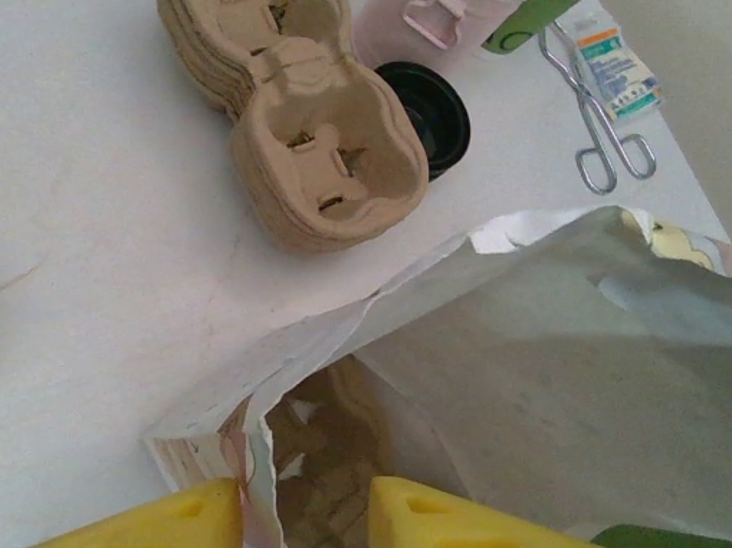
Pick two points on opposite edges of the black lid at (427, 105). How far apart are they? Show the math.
Actual size: about 8.3 cm
Opposite edges: (407, 63), (456, 162)
Size in the image = sqrt((456 - 407)^2 + (162 - 63)^2) = 110 px
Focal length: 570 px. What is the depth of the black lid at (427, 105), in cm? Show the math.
Distance from the camera = focal length * actual size / size in the image = 570 * 8.3 / 110 = 43.0 cm
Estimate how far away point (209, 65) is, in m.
0.332
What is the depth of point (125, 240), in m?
0.350
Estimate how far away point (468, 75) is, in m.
0.504
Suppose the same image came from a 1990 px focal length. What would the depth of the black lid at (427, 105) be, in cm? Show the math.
Distance from the camera = focal length * actual size / size in the image = 1990 * 8.3 / 110 = 150.2 cm
